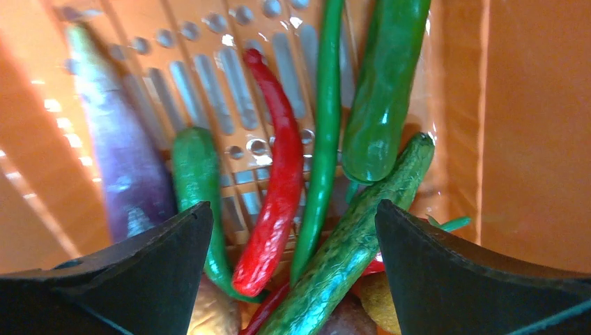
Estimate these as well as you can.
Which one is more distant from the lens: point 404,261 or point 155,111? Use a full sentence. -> Measured from the camera, the farther of point 404,261 and point 155,111 is point 155,111.
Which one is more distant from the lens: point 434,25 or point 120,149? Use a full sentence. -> Measured from the camera, the farther of point 434,25 and point 120,149 is point 120,149.
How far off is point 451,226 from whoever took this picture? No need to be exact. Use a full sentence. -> Along the camera's viewing axis, point 451,226 is 177 millimetres out.
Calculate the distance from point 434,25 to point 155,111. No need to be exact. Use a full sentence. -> Measured point to point, point 434,25 and point 155,111 are 174 millimetres apart.
